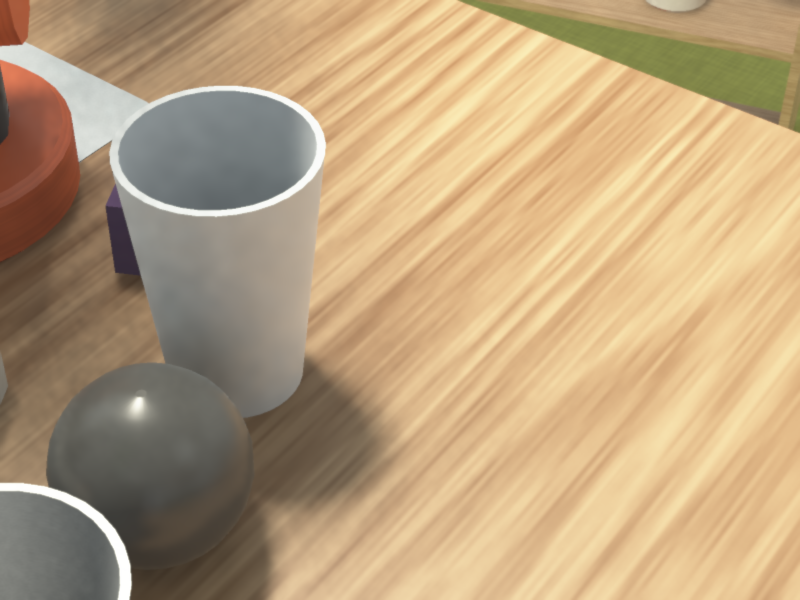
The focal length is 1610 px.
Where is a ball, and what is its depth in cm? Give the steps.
Location: (155, 460)
Endpoints: (84, 388), (229, 531)
Size in the image = sqrt((229 - 84)**2 + (531 - 388)**2) = 204 px
True size ~ 7.0 cm
Depth = focal length * true size / size in the image = 1610 * 7.0 / 204 = 55.2 cm
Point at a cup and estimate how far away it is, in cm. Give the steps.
Location: (231, 259)
Endpoints: (131, 240), (313, 259)
Size in the image = sqrt((313 - 131)**2 + (259 - 240)**2) = 183 px
True size ~ 6.7 cm
Depth = focal length * true size / size in the image = 1610 * 6.7 / 183 = 58.9 cm
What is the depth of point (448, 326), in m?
0.671
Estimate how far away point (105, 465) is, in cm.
53.0
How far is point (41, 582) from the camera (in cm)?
52.4
